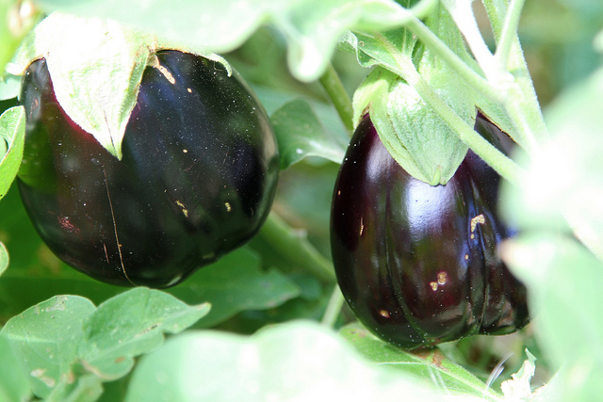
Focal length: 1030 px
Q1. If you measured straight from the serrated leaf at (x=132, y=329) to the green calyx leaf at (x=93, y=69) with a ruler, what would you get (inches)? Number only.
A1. 4.4

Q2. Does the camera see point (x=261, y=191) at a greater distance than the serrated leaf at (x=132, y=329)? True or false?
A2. True

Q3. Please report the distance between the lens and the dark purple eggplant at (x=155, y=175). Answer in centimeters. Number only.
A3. 44.8

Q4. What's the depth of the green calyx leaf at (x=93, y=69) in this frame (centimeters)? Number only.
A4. 43.9

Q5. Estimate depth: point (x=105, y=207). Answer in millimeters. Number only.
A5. 453

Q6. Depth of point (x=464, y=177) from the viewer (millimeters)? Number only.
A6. 444

